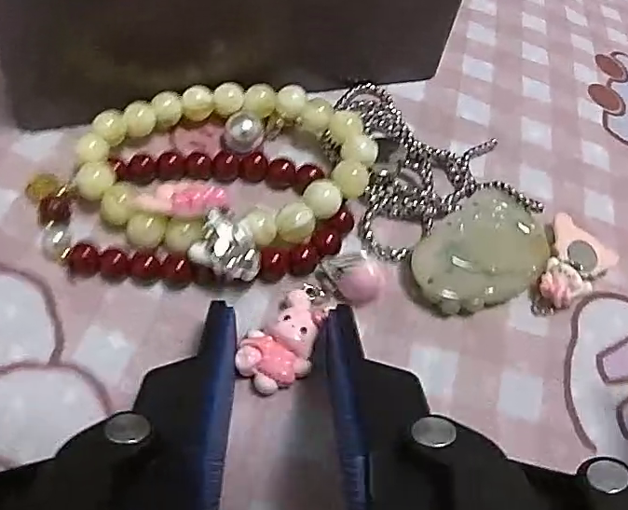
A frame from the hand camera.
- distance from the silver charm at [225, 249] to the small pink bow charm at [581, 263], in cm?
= 9.9
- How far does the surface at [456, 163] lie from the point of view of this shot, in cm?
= 17.1
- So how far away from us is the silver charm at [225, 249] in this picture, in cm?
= 12.8
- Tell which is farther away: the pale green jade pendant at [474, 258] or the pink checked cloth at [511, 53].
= pink checked cloth
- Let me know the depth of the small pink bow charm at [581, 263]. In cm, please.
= 15.1
